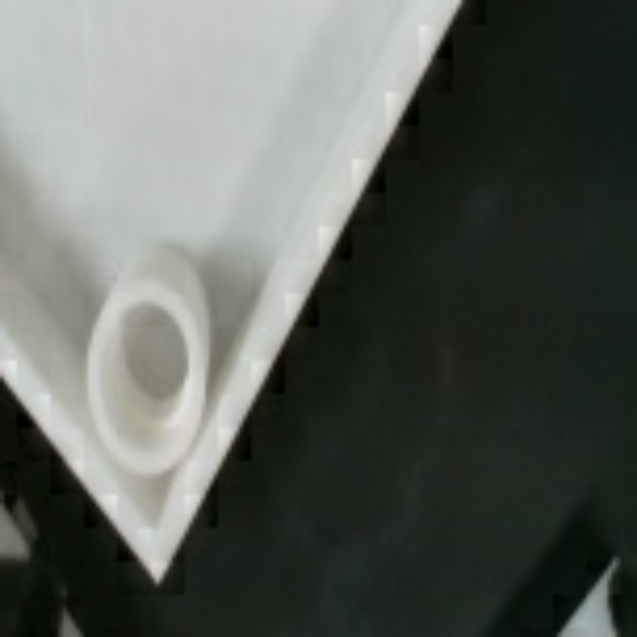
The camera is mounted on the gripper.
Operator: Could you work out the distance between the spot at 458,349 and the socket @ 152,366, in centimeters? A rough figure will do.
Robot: 10 centimeters
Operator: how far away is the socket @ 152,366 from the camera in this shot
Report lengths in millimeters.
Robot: 210 millimeters
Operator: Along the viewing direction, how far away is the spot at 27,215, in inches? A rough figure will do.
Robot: 8 inches
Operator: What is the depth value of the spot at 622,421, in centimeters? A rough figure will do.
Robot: 24 centimeters
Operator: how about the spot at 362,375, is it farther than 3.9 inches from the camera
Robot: yes
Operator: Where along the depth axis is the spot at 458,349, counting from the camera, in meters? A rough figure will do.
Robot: 0.23 meters
